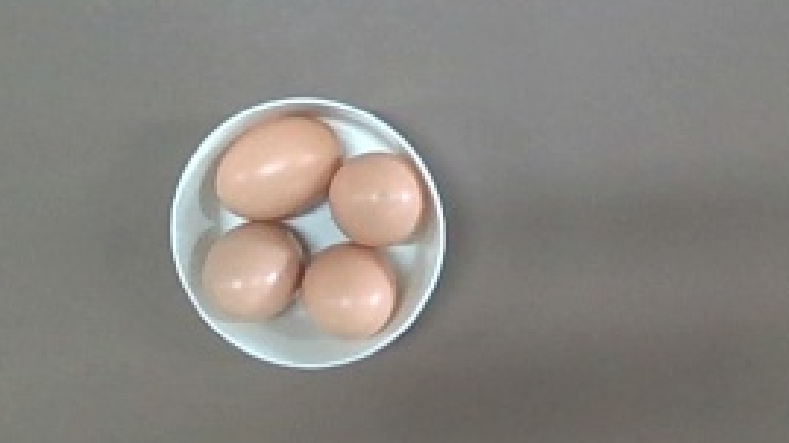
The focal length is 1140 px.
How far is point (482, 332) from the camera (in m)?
0.55
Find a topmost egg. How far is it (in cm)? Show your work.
Position in the image: (277, 171)
Edge pixels: (219, 198), (338, 138)
Apparent size = √((338 - 219)² + (198 - 138)²) = 133 px
Physical size ≈ 5.8 cm
Depth = focal length × physical size / apparent size = 1140 × 5.8 / 133 = 49.7 cm
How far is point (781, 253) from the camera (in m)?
0.54
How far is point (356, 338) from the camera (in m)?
0.50
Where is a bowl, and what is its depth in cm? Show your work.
Position in the image: (288, 341)
Edge pixels: (211, 134), (406, 329)
Apparent size = √((406 - 211)² + (329 - 134)²) = 276 px
Physical size ≈ 12.1 cm
Depth = focal length × physical size / apparent size = 1140 × 12.1 / 276 = 50.0 cm
